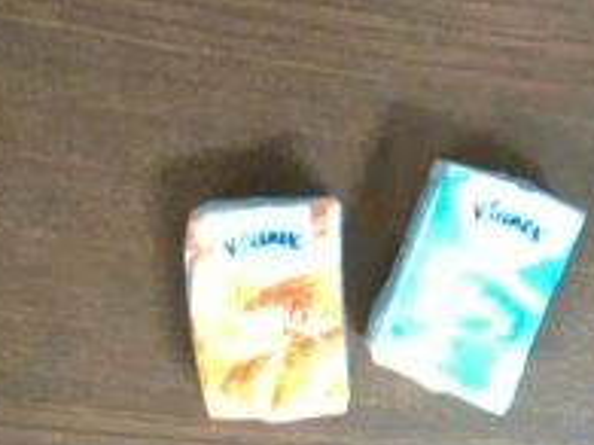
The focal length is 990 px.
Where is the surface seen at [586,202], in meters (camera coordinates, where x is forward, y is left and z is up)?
(0.379, -0.106, 0.008)

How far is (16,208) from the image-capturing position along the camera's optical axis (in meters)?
0.37

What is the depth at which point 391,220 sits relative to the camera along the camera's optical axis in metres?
0.38

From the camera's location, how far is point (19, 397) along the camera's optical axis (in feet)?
1.22

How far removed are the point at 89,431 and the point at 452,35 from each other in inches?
7.94

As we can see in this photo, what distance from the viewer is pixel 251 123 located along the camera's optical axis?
1.211ft

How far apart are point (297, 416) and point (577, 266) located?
0.12 metres

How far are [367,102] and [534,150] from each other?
65 millimetres

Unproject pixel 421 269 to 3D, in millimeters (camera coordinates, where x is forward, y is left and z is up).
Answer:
(348, -42, -16)

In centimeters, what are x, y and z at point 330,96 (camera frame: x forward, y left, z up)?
(37.0, -1.1, 4.7)

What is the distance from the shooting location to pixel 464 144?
37.5 cm

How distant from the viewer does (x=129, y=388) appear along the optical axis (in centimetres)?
37.3

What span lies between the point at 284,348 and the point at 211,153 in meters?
0.08

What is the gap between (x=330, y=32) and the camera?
0.37m

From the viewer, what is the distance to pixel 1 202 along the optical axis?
1.198ft

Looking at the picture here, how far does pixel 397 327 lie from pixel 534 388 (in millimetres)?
68

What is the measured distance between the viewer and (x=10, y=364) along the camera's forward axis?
0.37 m

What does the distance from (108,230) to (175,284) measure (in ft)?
0.11
